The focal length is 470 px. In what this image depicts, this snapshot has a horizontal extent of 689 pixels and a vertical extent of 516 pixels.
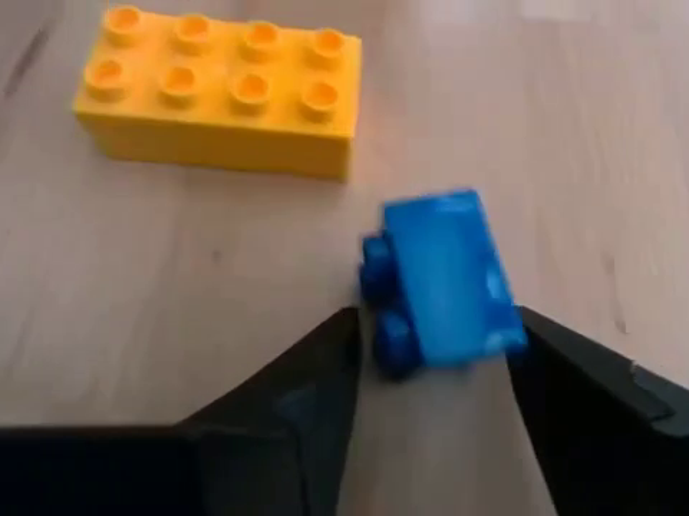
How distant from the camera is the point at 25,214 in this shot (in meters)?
0.118

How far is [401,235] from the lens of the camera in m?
0.089

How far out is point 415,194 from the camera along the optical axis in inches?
4.84

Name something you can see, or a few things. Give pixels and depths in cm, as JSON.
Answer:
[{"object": "blue block", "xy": [445, 293], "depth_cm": 8.5}, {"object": "yellow block", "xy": [220, 88], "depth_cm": 10.8}]

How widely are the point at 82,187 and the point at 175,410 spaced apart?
61mm

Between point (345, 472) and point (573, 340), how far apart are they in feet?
0.177

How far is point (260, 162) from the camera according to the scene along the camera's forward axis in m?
0.118

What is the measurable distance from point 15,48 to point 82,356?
0.091m

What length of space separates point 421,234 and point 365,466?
0.051 metres

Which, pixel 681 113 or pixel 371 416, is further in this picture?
pixel 681 113

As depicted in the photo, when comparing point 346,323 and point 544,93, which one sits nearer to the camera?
point 346,323

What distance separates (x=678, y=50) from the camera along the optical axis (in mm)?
145

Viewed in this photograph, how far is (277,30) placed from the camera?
0.111 m

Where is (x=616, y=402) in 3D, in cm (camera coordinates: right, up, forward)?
(3.8, -2.0, 6.2)

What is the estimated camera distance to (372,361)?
0.107 meters

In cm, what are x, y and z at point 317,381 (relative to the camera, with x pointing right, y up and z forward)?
(-0.4, -1.8, 6.9)

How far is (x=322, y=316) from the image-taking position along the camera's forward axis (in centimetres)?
11.0

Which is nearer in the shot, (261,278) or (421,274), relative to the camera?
(421,274)
